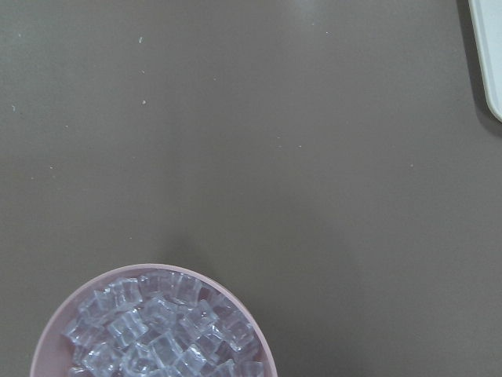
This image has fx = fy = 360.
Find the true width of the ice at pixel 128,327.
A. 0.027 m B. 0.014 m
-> A. 0.027 m
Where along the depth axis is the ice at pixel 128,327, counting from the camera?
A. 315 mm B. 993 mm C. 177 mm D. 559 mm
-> A. 315 mm
